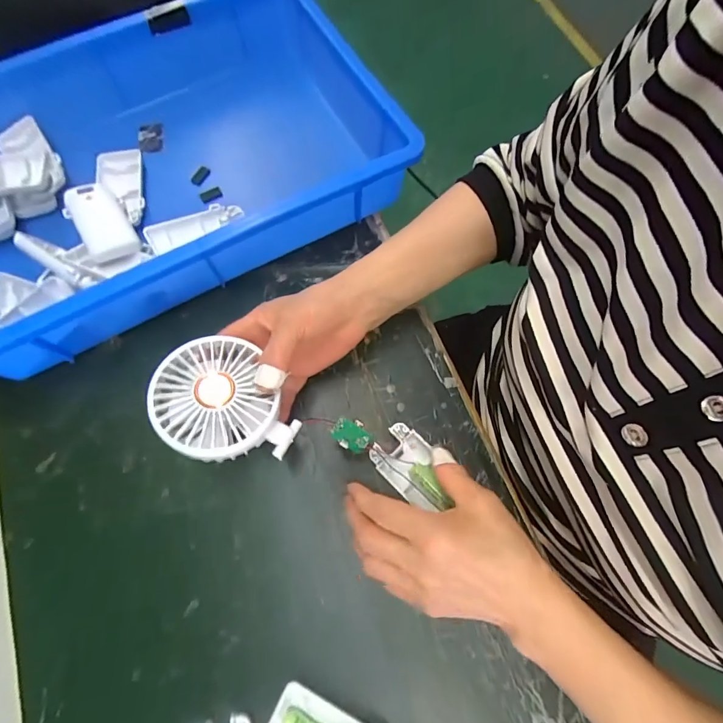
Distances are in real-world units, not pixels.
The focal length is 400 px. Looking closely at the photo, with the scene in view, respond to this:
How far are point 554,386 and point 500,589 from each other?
4.92 inches

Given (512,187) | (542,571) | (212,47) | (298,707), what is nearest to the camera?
(542,571)

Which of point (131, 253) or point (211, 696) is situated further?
point (131, 253)

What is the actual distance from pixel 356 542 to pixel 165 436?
0.15 m

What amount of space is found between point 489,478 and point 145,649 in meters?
0.29

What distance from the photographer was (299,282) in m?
0.40

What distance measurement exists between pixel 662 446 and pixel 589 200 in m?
0.13

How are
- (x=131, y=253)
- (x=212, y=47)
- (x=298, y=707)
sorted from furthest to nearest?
(x=212, y=47) > (x=131, y=253) > (x=298, y=707)

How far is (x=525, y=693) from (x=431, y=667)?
69 millimetres

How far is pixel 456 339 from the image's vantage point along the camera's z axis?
52.9 centimetres

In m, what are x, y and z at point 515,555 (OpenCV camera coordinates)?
(0.093, 0.117, 0.241)

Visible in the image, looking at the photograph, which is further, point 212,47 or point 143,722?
point 212,47

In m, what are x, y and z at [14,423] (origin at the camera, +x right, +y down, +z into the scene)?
(-0.301, 0.054, 0.347)

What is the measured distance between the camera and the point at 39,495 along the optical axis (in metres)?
0.33

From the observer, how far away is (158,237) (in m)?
0.38

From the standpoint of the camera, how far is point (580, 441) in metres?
0.23

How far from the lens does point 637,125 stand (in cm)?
18.8

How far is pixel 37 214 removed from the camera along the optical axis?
16.37 inches

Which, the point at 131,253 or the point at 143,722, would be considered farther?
the point at 131,253

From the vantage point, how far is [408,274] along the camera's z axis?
1.062 feet

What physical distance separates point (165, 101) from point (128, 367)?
1.066 feet

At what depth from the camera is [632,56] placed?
0.678 ft

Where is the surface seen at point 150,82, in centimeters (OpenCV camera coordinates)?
(-23.5, -31.0, 44.5)
